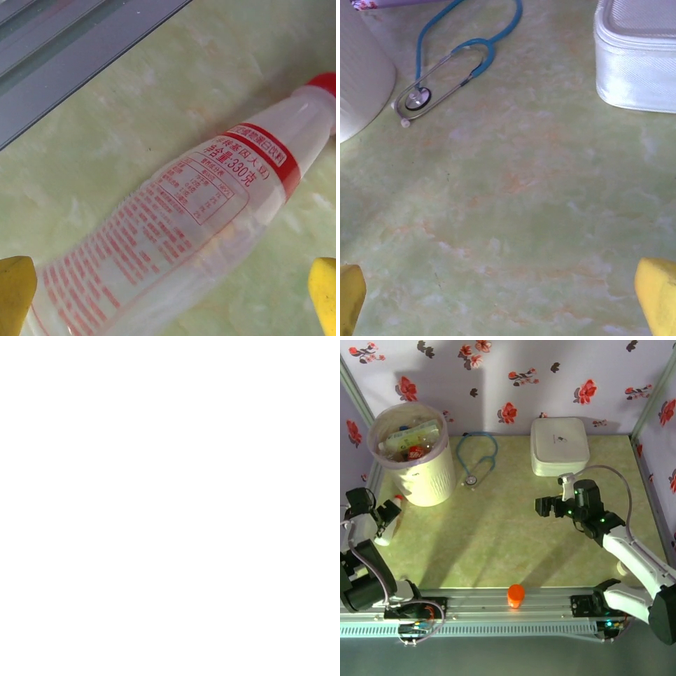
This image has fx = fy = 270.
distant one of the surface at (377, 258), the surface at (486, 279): The surface at (377, 258)
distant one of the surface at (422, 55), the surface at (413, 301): The surface at (422, 55)
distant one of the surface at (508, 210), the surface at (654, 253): The surface at (508, 210)
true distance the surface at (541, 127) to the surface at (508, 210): 4 inches
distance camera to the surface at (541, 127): 13 inches
